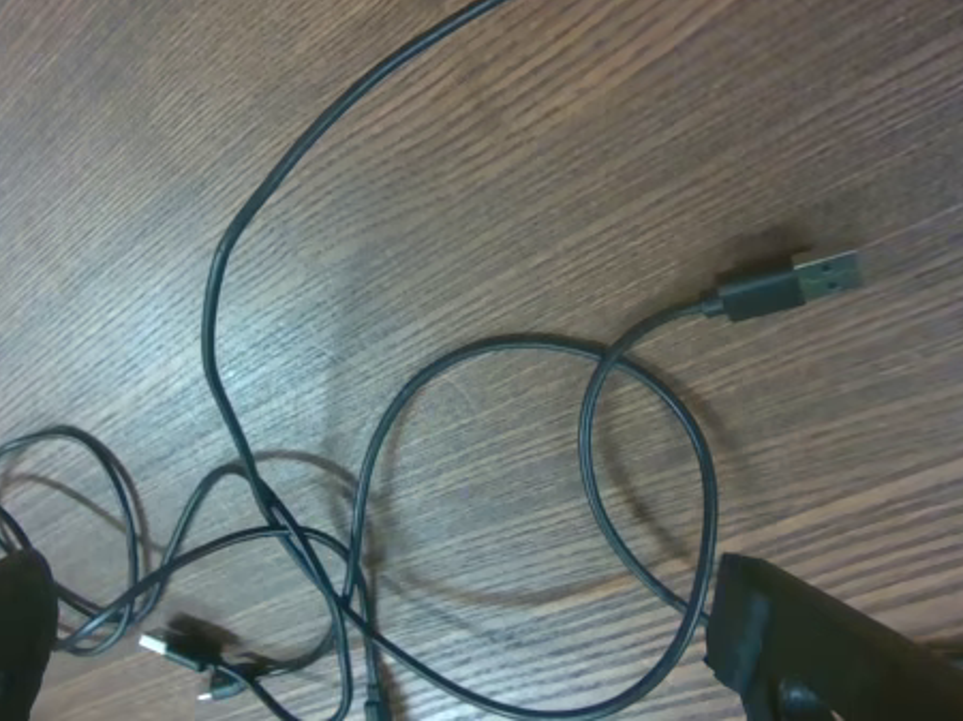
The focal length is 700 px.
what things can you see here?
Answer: there are some tangled dark cables with metal-tipped plugs on a brown wood-grain surface, plus dark gripper fingers at the edges.
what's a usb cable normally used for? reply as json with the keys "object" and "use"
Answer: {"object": "usb cable", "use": "charging devices and transferring data"}
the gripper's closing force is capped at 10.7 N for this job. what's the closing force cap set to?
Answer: the closing force is capped at 10.7 N.
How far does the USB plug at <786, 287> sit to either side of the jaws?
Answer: Right 9.4 centimeters.
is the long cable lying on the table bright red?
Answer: no, it's black
